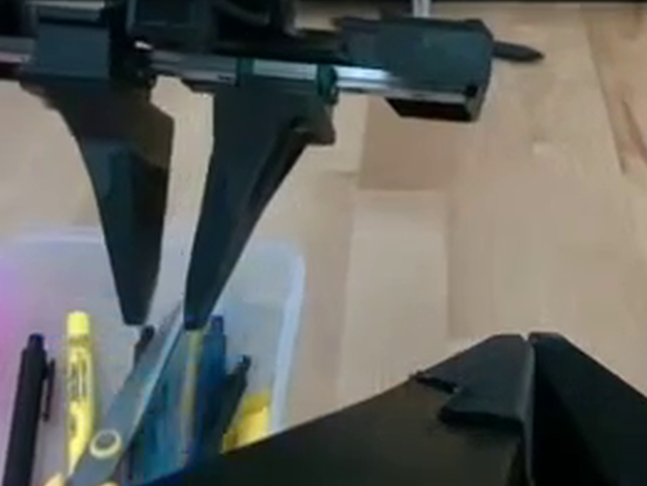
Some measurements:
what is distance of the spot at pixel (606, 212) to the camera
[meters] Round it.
Roughly 0.39 m from the viewpoint.

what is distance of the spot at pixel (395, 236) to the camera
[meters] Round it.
Roughly 0.39 m from the viewpoint.

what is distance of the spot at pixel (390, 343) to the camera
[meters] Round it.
Roughly 0.35 m from the viewpoint.

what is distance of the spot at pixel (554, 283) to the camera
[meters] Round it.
Roughly 0.36 m from the viewpoint.

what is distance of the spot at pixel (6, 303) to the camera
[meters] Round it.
Roughly 0.36 m from the viewpoint.

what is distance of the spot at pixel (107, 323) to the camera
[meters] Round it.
Roughly 0.37 m from the viewpoint.

